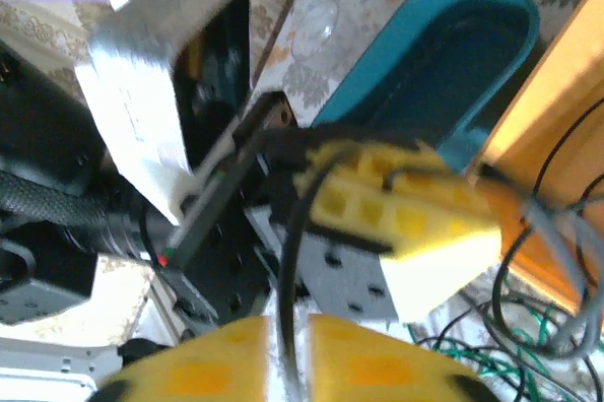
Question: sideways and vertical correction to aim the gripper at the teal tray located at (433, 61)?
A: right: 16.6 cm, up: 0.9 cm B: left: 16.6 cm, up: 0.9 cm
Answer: A

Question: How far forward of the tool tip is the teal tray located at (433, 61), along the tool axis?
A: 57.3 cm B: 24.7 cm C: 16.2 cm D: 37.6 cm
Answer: D

